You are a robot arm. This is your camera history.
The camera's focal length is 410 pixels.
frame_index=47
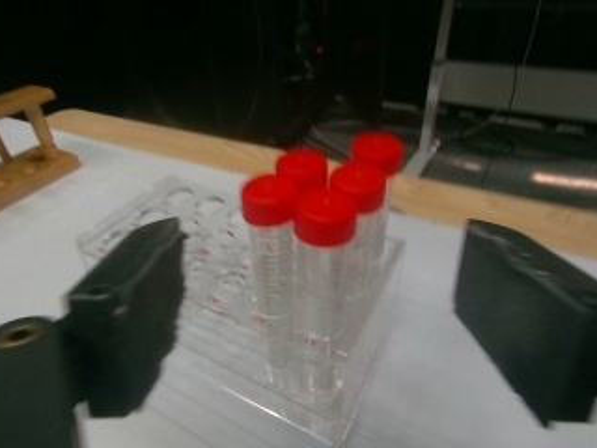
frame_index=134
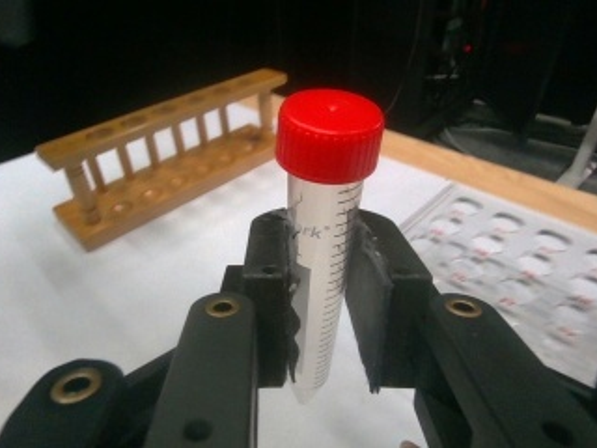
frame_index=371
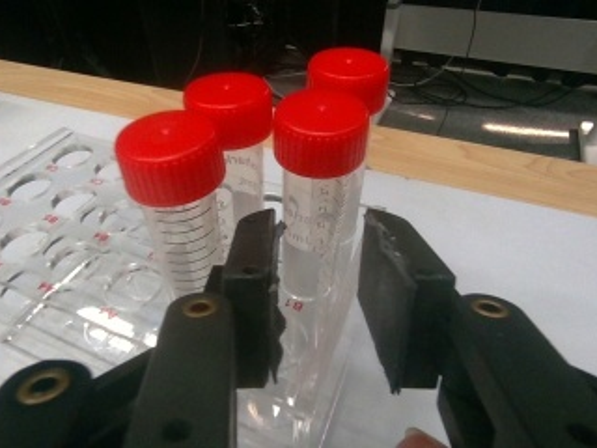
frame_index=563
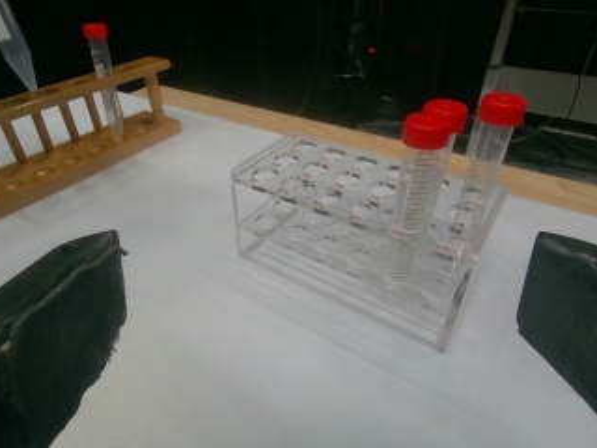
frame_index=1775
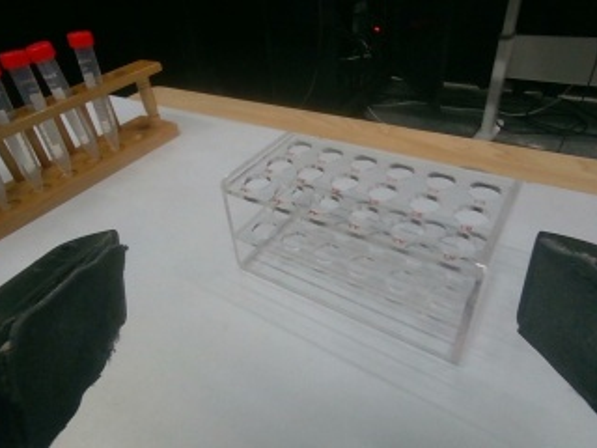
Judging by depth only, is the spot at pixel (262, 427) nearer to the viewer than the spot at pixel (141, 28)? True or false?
True

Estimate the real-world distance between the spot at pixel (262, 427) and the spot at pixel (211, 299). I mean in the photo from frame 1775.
Approx. 0.10 metres

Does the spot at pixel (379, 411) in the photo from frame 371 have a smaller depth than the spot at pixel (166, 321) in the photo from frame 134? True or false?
True

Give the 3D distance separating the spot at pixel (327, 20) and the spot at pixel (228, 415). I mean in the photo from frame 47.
Approx. 1.99 metres

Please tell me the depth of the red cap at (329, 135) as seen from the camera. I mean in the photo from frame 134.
Approx. 0.06 metres

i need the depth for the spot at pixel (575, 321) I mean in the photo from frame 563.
Approx. 0.08 metres

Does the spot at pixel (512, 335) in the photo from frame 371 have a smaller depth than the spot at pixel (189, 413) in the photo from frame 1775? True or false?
True

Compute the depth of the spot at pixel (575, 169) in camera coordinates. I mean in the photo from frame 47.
Approx. 1.58 metres

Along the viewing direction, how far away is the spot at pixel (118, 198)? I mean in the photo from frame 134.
Approx. 0.36 metres

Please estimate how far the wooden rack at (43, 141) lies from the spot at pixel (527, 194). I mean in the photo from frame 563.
Approx. 0.49 metres

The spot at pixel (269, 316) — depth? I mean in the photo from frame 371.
Approx. 0.07 metres

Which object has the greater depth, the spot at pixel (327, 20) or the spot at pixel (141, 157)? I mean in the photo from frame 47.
The spot at pixel (327, 20)

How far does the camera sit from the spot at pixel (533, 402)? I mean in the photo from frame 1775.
Approx. 0.20 metres

